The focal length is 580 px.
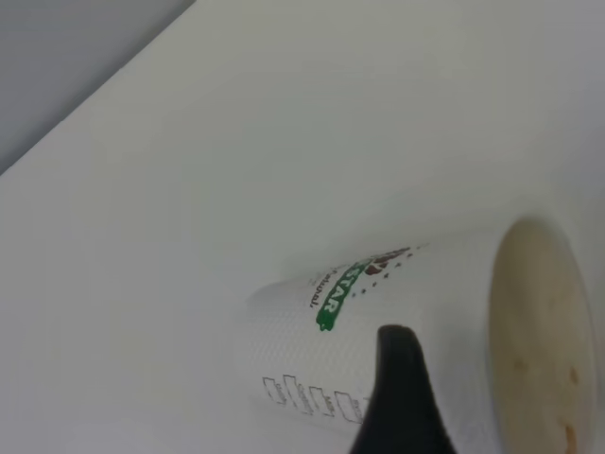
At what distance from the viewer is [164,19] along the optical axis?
451 mm

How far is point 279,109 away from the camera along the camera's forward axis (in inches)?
14.83

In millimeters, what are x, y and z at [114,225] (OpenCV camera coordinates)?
(-152, -6, 456)

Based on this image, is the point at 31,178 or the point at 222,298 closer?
the point at 222,298

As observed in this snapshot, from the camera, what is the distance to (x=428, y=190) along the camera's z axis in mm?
314

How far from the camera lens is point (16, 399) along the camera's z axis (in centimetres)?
50.6

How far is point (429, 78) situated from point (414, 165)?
48mm

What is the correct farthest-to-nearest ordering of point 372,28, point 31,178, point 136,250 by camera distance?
1. point 31,178
2. point 136,250
3. point 372,28

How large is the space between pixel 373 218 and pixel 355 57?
0.327 feet

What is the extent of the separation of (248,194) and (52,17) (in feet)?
0.645

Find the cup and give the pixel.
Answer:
(397,322)

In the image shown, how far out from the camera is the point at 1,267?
553 millimetres

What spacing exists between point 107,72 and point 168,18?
79 millimetres

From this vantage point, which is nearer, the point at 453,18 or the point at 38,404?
the point at 453,18

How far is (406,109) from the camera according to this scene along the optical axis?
0.324m

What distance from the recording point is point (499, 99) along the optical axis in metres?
0.295

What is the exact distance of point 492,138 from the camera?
0.971ft

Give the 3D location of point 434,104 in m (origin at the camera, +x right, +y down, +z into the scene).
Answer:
(0.068, -0.070, 0.315)
